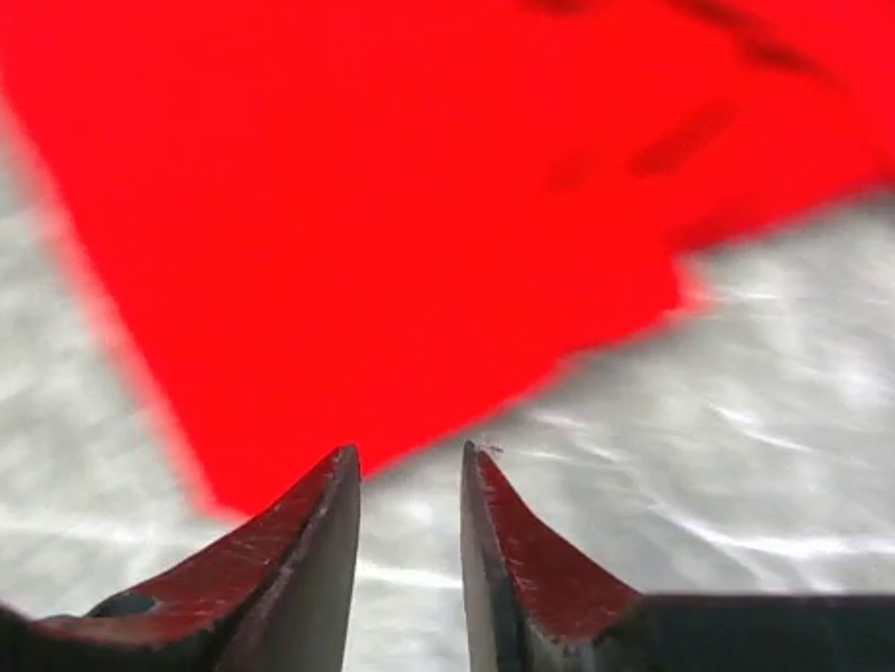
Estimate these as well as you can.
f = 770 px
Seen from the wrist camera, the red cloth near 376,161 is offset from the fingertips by 13 mm left.
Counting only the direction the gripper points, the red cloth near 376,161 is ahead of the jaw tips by 116 mm.
